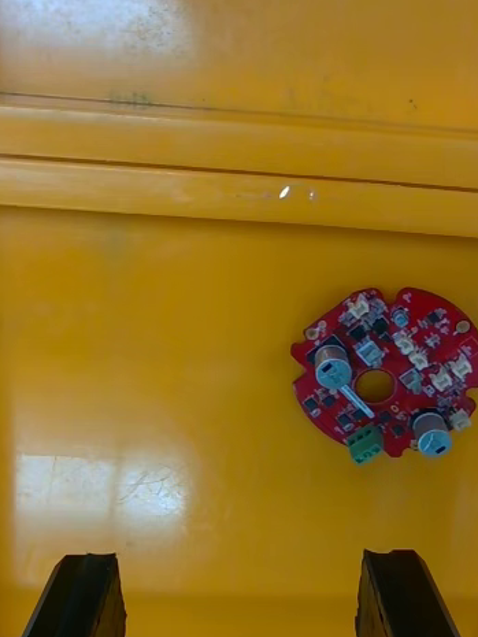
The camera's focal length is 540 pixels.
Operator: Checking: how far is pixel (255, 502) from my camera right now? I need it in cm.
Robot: 29.4
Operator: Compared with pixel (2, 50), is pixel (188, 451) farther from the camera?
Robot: yep
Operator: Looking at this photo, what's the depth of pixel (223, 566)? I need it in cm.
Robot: 30.9
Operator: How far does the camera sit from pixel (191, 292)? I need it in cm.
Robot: 25.2
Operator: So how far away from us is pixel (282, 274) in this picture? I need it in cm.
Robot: 25.0
